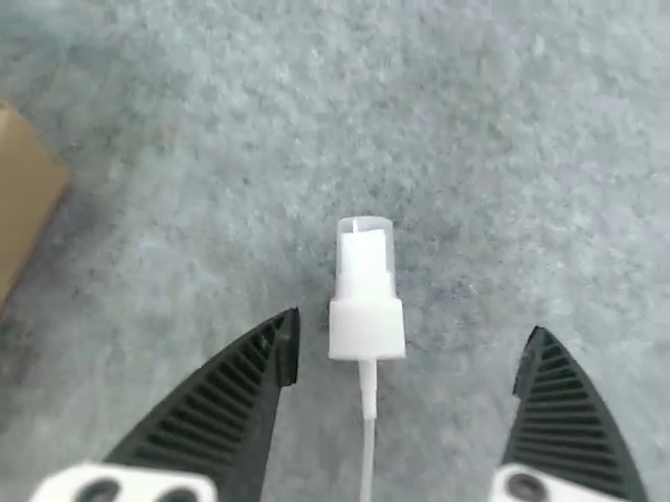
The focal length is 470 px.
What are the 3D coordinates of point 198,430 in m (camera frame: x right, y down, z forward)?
(-0.027, 0.034, 0.089)

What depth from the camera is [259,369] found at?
0.109 m

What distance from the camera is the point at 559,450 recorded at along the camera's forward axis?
3.38 inches

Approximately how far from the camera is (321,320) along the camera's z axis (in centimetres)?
16.6

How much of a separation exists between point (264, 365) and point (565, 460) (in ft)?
0.211

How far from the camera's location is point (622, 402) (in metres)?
0.197

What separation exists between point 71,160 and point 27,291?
0.043m

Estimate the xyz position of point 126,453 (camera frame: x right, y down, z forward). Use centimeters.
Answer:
(-3.7, 3.4, 8.1)

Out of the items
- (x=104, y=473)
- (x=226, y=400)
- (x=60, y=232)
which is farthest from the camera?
(x=60, y=232)

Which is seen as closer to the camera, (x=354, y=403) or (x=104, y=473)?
(x=104, y=473)

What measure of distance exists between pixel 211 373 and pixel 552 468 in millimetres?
69

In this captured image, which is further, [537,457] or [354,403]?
[354,403]

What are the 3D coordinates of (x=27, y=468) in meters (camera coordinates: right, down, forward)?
(-0.094, 0.064, 0.140)

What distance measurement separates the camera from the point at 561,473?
8.1 cm

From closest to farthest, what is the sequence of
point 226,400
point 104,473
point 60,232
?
point 104,473
point 226,400
point 60,232

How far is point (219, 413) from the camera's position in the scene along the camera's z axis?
9.4 centimetres

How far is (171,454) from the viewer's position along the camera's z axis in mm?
83

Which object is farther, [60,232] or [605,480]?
[60,232]

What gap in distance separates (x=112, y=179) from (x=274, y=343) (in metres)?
0.081

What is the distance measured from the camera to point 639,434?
7.79 inches

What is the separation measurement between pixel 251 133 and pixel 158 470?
11.6 cm

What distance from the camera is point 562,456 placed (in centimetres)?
8.4

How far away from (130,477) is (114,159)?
0.111 metres
